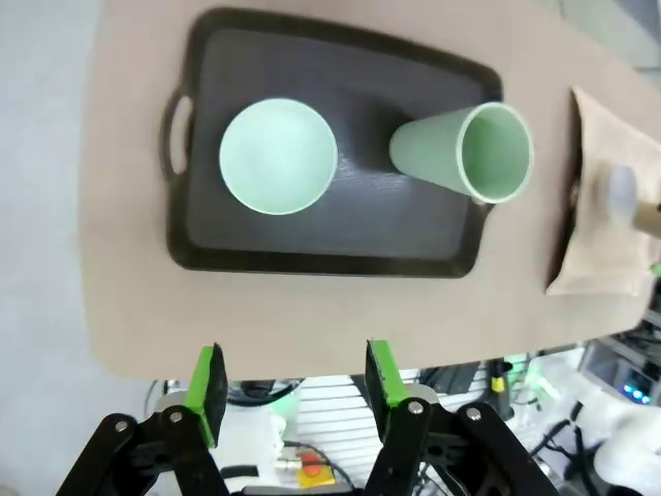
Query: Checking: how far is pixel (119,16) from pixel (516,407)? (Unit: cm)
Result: 112.1 cm
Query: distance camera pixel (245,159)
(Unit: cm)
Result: 38.3 cm
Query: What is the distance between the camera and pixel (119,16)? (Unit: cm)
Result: 32.1 cm
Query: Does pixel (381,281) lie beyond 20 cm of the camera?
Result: Yes
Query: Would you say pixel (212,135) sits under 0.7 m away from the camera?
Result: Yes
